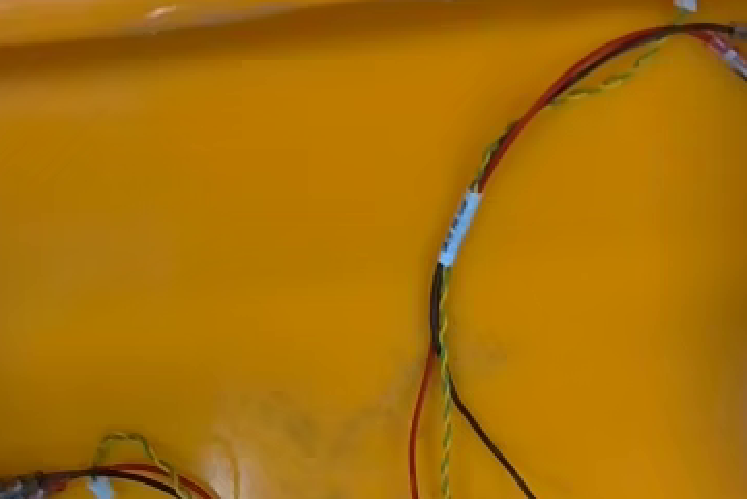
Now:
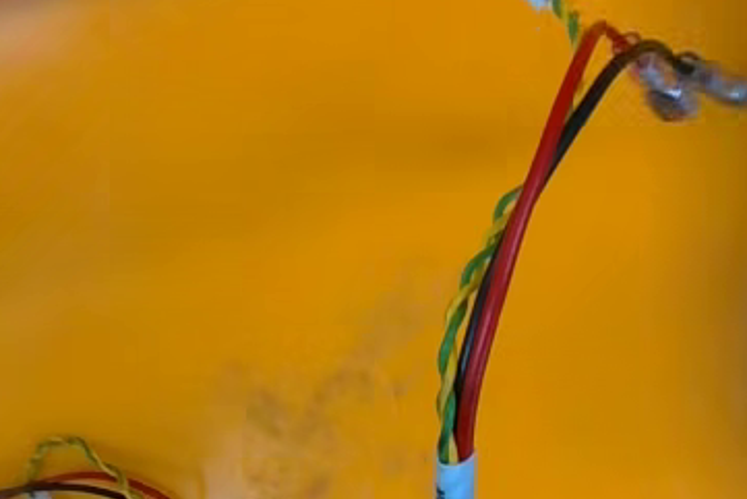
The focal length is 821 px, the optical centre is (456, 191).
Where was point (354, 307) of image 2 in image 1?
[390, 352]
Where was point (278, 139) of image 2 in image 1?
[343, 205]
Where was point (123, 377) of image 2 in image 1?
[184, 388]
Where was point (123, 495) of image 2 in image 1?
[172, 489]
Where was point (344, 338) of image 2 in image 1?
[378, 377]
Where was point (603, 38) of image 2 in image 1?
moved
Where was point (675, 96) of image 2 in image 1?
moved
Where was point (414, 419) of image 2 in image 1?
[429, 452]
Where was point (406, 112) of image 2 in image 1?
[455, 195]
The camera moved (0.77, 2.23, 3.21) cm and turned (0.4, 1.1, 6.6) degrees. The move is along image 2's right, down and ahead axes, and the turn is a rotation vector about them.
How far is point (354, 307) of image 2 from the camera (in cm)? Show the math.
Same point in image 1: (390, 352)
Lens distortion: small
With the camera's turn undone = (390, 352) rotated by (-0.4, -1.1, -6.6) degrees = (393, 366)
Shift in y = 366 - 307 = 59 px
Pixels from centre = 366 - 191 = 175 px
Depth = (focal length * move down - pixels from centre * move ahead) / shift = (821 * 2.23 - 175 * 3.21) / 59 = (1830.83 - 561.75) / 59 = 1269.08 / 59 = 21.5 cm
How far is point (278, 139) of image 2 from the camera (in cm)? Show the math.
Same point in image 1: (343, 205)
Lens distortion: small
With the camera's turn undone = (343, 205) rotated by (-0.4, -1.1, -6.6) degrees = (330, 225)
Shift in y = 225 - 139 = 86 px
Pixels from centre = 225 - 191 = 34 px
Depth = (focal length * move down - pixels from centre * move ahead) / shift = (821 * 2.23 - 34 * 3.21) / 86 = (1830.83 - 109.14) / 86 = 1721.69 / 86 = 20.0 cm
